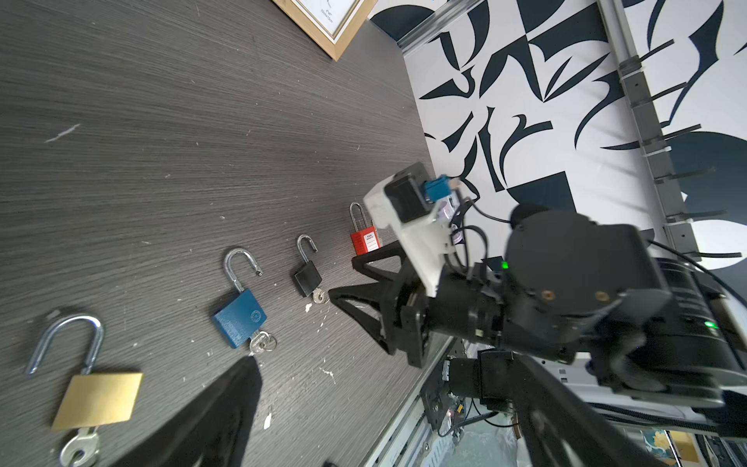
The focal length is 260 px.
Which half of the picture (right or left) would you mask so that the blue lock at x=239, y=320 disappears?
=> Left
Suppose the red padlock at x=367, y=242 gets packed so it sits right over the blue lock at x=239, y=320. In the photo, does the red padlock at x=367, y=242 move right or left?
=> Left
Trimming the picture strip by strip from its bottom, does the blue lock at x=239, y=320 survive longer than the red padlock at x=367, y=242?
=> No
To stretch a string straight from the camera to one object, which needs the shorter string, the blue lock at x=239, y=320 or the red padlock at x=367, y=242?
=> The blue lock
